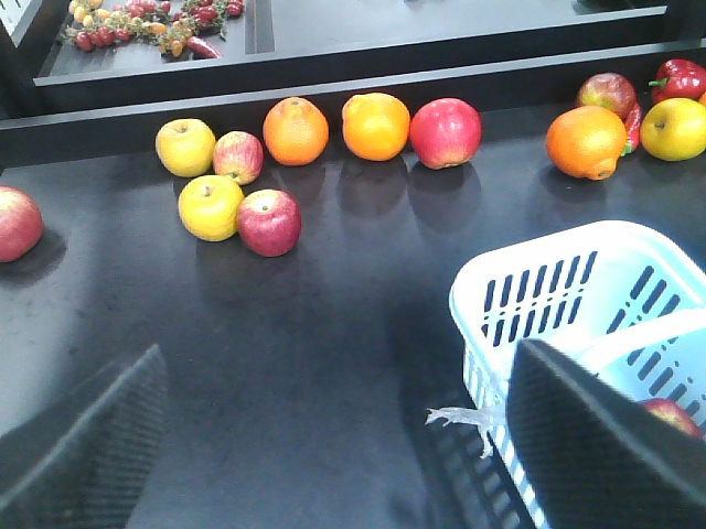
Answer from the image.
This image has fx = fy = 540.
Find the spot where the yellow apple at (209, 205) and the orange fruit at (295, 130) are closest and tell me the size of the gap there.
9.3 centimetres
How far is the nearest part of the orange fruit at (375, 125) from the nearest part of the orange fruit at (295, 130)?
2.2 centimetres
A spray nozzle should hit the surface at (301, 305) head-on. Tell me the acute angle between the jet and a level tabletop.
90°
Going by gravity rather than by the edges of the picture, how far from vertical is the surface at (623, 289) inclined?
5°
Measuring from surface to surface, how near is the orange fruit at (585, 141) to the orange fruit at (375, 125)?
17.4 centimetres
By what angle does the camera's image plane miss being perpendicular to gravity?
39°
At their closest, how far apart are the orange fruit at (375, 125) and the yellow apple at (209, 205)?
16.3 centimetres
